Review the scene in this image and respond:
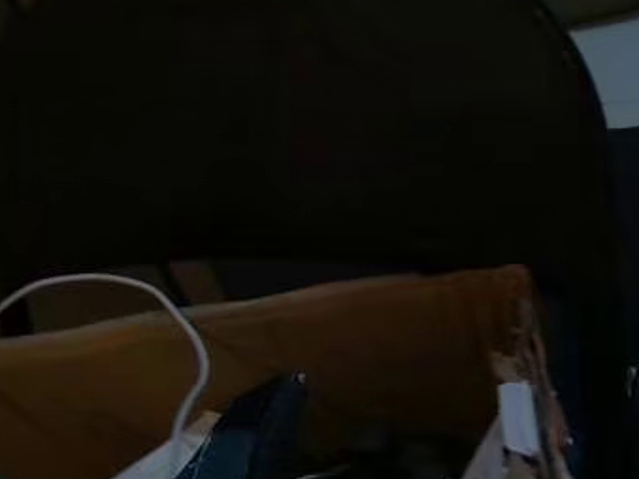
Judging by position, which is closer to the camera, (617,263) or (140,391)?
(617,263)

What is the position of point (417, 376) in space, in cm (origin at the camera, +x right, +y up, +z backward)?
(5.5, -7.7, -42.8)

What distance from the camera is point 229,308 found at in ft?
1.427

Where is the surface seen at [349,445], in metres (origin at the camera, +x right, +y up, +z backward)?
(0.017, -0.116, -0.428)

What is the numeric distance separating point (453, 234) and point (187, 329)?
156 millimetres

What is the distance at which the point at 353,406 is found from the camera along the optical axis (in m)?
0.445

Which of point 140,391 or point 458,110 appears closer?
point 458,110

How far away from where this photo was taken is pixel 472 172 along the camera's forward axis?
396 millimetres

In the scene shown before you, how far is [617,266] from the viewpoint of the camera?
0.376 m

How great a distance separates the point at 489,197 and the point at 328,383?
0.141m

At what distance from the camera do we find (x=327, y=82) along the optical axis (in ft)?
1.390

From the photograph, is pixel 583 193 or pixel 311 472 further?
pixel 311 472

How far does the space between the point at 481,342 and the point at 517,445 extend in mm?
121

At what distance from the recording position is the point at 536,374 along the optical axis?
329 mm

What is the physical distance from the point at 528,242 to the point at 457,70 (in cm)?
9.5

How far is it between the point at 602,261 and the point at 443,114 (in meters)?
0.111

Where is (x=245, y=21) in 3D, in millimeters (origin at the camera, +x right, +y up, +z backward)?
(-39, 119, -440)

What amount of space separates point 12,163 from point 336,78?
0.242 meters

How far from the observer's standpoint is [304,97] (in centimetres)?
43.1

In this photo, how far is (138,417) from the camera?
0.475m

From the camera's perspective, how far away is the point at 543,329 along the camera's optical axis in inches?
15.07
